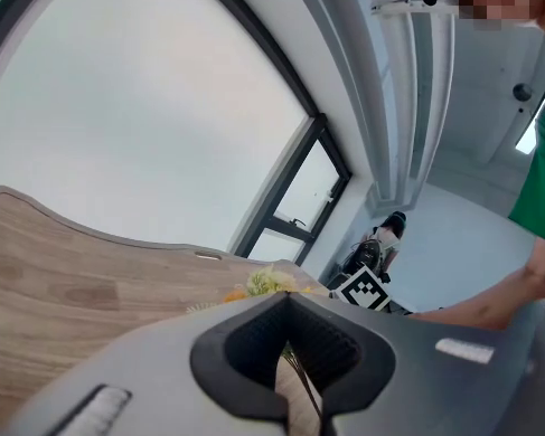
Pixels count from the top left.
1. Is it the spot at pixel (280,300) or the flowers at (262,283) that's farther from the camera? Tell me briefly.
The flowers at (262,283), I'd say.
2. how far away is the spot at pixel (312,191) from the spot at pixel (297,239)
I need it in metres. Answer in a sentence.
I'd say 0.55 meters.
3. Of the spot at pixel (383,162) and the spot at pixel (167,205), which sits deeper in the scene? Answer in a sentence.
The spot at pixel (383,162) is further away.
